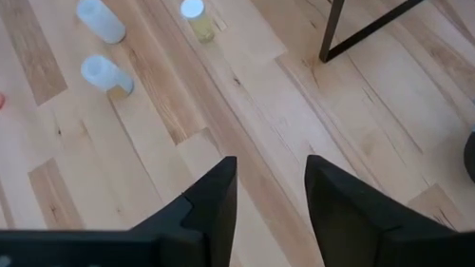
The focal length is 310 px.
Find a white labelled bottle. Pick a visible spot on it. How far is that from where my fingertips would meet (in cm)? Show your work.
Where the fingertips would meet: at (273, 170), depth ≈ 10.9 cm
White labelled bottle: at (103, 73), depth ≈ 33.5 cm
Forward = object depth − fingertip depth = 33.5 − 10.9 = 22.6 cm
Right of the fingertips ≈ -16.4 cm
Down from the fingertips ≈ -6.6 cm
Distance = √(forward² + right² + down²) = √(22.6² + (-16.4)² + (-6.6)²) = 28.7 cm
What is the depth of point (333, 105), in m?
0.354
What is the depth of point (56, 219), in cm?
35.8
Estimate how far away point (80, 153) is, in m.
0.376
